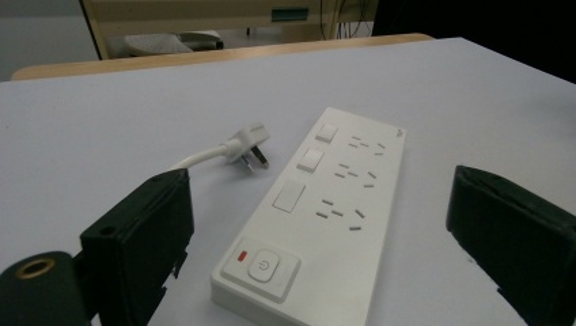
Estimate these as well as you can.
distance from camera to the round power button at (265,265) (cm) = 16.3
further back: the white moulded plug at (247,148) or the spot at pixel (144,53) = spot at pixel (144,53)
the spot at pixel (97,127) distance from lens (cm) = 28.9
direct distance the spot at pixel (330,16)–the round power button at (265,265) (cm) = 168.6
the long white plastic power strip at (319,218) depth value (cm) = 19.7
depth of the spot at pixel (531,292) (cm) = 6.7
